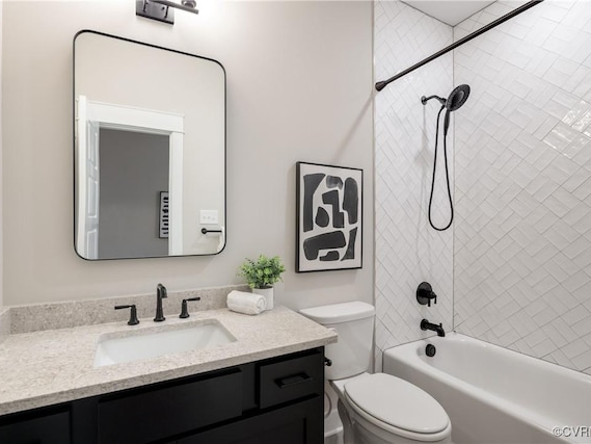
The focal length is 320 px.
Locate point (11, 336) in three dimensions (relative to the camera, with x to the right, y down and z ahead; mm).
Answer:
(-1035, 417, 1117)

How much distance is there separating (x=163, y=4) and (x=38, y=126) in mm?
738

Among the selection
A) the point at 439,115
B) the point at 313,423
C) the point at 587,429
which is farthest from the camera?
the point at 439,115

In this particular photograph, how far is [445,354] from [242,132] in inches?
79.2

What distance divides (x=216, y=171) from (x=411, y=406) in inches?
54.7

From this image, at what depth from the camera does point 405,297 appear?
217 cm

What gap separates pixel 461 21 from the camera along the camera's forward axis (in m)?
2.44

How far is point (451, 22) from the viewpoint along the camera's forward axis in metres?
2.46

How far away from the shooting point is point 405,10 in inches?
87.5

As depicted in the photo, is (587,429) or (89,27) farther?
(587,429)

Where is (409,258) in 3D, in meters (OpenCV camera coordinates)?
(0.78, 0.25, 2.20)

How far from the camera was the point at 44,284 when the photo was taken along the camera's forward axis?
1.21 meters

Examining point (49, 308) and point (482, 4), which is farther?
point (482, 4)

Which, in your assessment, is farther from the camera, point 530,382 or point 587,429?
point 530,382

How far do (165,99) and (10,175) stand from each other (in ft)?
2.19

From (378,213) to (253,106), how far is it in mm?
1023

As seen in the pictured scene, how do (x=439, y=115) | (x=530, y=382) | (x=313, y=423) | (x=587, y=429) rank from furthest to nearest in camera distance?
(x=439, y=115) → (x=530, y=382) → (x=587, y=429) → (x=313, y=423)

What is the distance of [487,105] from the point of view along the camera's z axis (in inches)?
89.4

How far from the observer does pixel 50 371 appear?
87cm

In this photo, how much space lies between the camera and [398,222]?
2.16 meters

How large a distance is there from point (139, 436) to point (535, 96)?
104 inches

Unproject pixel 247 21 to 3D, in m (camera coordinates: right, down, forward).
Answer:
(-0.25, -1.03, 1.62)

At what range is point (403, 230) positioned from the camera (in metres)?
2.18
